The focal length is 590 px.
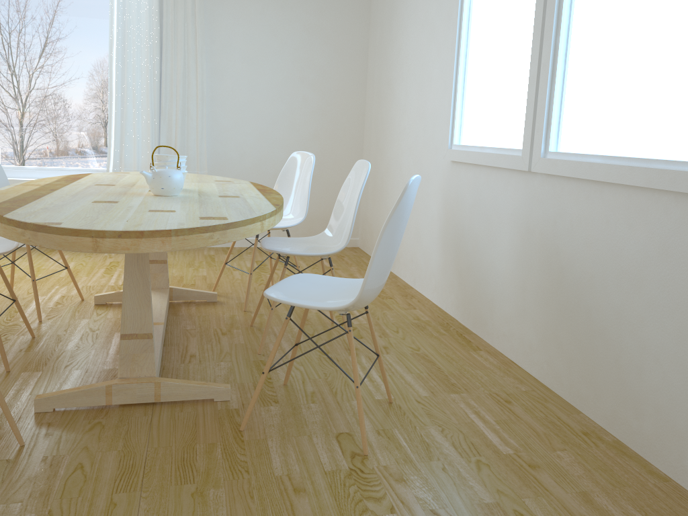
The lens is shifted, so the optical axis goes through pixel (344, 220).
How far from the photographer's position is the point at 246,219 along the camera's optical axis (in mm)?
1993

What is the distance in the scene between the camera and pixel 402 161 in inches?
170

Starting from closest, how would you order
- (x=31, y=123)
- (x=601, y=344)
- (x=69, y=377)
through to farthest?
1. (x=601, y=344)
2. (x=69, y=377)
3. (x=31, y=123)

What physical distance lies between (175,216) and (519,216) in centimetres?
159

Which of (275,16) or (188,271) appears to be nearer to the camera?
(188,271)

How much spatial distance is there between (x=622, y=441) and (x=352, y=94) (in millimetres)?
3760

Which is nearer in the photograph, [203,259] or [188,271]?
[188,271]

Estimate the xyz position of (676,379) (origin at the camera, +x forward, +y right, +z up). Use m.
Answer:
(1.86, 1.04, -0.50)

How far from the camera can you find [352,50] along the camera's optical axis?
515 cm

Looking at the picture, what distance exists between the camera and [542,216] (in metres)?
2.58

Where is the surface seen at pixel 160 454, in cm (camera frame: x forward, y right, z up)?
(187, -58, -74)

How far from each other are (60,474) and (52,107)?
3732 mm

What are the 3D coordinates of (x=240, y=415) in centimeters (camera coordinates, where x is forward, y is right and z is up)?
(215, -37, -70)

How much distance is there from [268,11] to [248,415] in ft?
12.4

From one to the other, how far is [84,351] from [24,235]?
1101mm

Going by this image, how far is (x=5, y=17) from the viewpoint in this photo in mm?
4564

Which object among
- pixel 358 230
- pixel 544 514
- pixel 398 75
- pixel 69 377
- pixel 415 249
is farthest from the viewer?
pixel 358 230

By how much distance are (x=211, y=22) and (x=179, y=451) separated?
3.81 metres

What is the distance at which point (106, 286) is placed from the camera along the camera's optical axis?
3738mm

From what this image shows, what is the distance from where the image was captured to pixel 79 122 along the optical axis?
4.80 meters

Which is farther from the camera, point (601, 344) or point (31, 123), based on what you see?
point (31, 123)

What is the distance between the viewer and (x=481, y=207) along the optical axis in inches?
123

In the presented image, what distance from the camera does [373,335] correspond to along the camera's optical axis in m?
2.22
